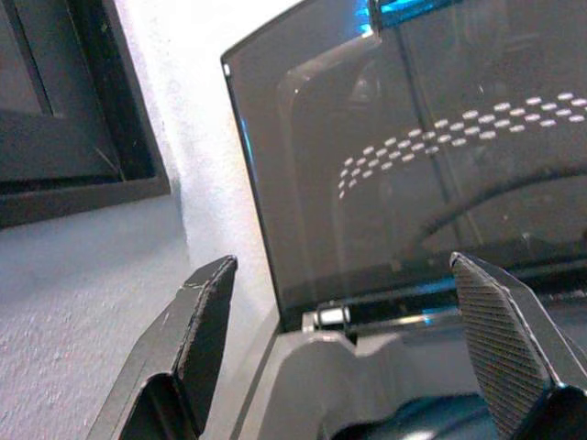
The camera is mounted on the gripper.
Let me know how far beyond pixel [526, 295] pixel [102, 272] sits along the viewing direction. [millimeters] A rough figure will do.
295 mm
What's the camera's distance to pixel [203, 138]? [millimeters] A rough figure will do.
527 mm
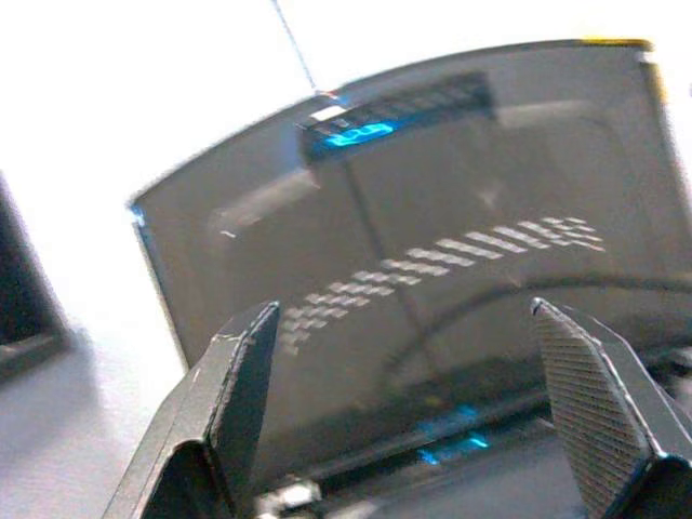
What's the camera's distance to pixel [438, 68]? [millimeters] A rough figure will do.
338 mm
